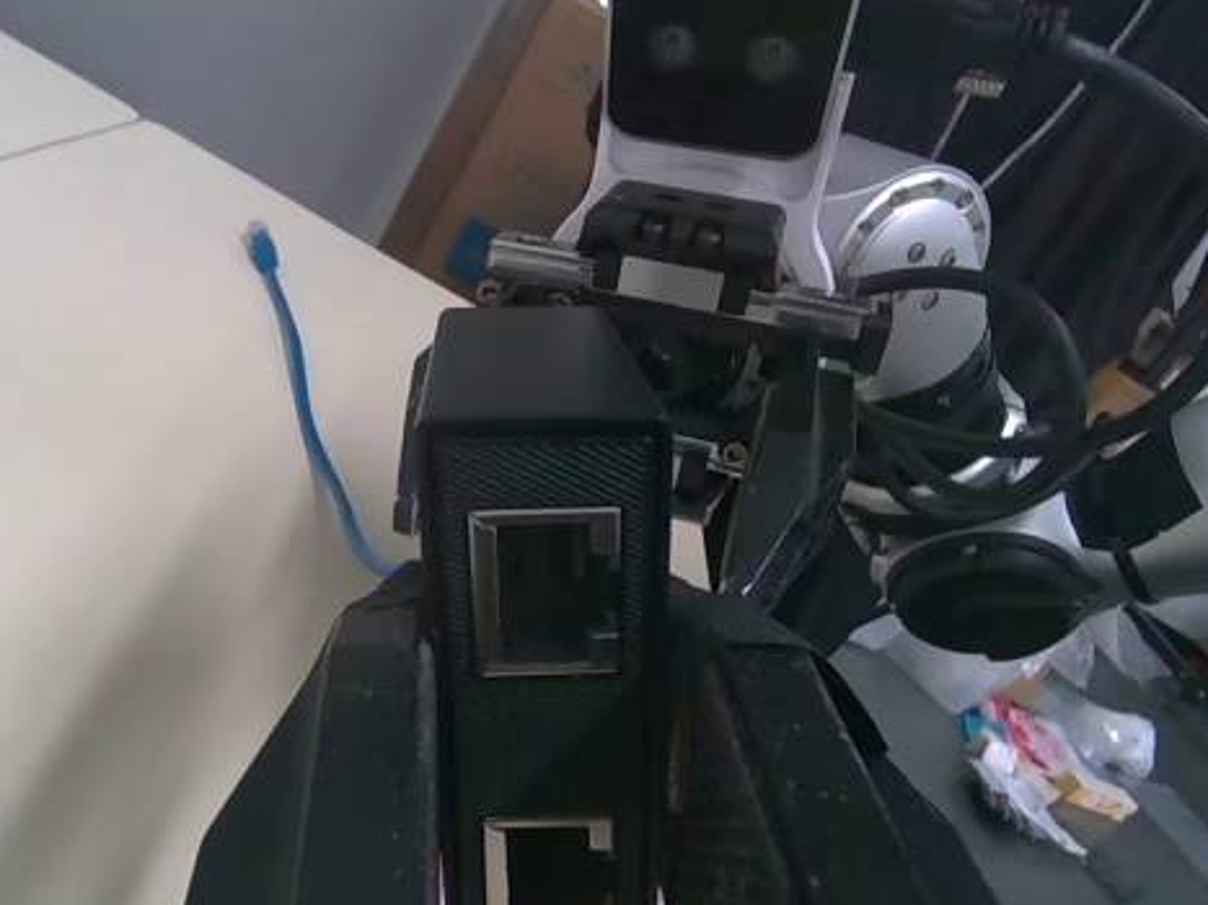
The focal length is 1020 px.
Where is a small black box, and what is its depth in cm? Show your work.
Pixel: (544, 451)
Opposite edges: (435, 657), (660, 649)
Apparent size = sqrt((660 - 435)^2 + (657 - 649)^2) = 225 px
Real size: about 1.8 cm
Distance = focal length * real size / apparent size = 1020 * 1.8 / 225 = 8.2 cm
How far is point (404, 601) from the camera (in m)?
0.09
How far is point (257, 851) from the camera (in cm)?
6.4
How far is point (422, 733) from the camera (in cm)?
7.0
